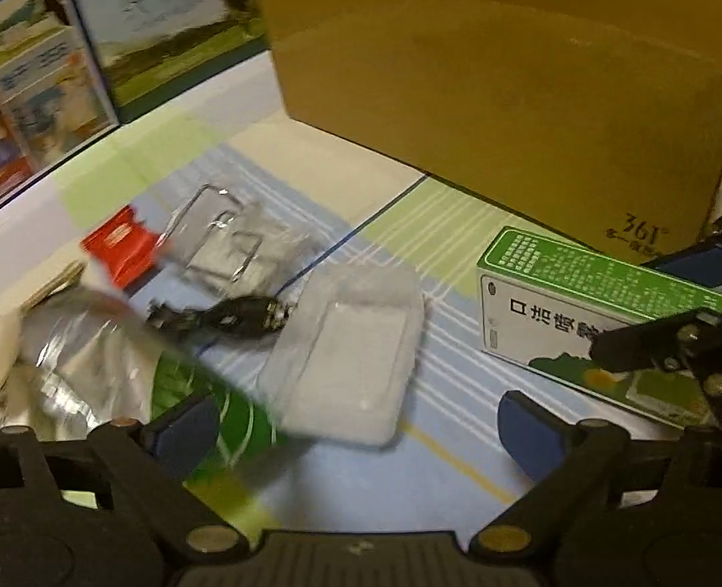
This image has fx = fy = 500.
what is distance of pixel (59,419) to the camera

220 mm

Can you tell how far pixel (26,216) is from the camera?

381 mm

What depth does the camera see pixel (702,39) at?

287 mm

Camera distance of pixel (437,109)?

280 mm

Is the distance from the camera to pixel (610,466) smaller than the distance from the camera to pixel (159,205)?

yes

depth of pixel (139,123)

458 mm

